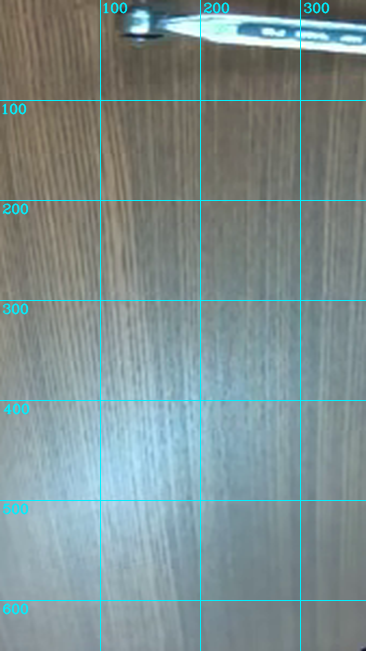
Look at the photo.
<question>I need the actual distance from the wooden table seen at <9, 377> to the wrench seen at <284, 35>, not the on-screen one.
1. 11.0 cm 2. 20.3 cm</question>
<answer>2.</answer>
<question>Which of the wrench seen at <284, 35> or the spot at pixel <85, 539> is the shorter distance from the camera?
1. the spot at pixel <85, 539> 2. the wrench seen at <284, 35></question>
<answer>2.</answer>
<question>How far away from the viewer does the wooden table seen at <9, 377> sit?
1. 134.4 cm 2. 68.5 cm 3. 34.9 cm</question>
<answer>3.</answer>
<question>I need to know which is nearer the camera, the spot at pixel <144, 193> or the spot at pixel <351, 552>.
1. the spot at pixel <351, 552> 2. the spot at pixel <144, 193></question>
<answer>2.</answer>
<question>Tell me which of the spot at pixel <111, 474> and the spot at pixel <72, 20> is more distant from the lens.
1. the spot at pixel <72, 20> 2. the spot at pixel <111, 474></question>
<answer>2.</answer>
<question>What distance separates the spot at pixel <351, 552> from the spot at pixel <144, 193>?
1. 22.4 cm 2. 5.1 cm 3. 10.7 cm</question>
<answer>1.</answer>
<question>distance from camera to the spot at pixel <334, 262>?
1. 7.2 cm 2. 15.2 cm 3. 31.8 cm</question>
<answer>3.</answer>
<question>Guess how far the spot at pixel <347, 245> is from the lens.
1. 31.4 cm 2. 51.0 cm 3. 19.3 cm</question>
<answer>1.</answer>
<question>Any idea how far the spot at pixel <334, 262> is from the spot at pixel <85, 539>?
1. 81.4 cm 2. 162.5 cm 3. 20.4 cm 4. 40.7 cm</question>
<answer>3.</answer>
